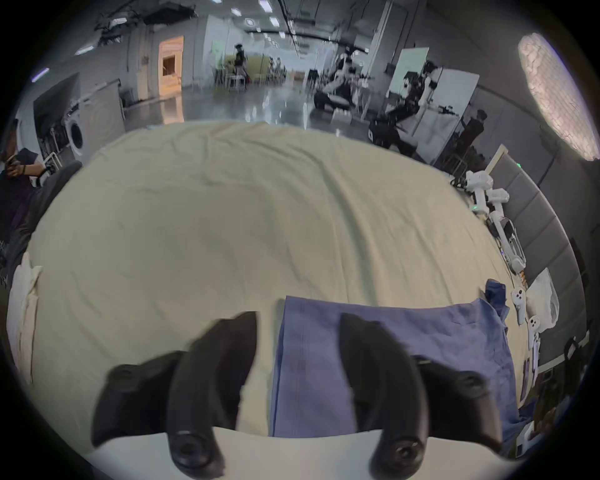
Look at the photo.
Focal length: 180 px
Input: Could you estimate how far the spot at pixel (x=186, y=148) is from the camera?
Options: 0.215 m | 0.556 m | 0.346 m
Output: 0.346 m
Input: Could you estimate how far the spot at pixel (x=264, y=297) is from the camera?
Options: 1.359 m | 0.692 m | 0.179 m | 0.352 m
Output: 0.179 m
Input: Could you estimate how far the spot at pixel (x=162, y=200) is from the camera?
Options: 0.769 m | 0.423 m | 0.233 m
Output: 0.233 m
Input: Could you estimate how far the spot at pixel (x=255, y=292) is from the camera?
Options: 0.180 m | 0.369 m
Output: 0.180 m
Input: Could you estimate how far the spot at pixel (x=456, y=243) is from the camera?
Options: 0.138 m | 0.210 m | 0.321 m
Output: 0.321 m
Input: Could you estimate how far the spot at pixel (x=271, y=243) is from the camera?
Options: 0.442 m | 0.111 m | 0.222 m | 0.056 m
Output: 0.222 m
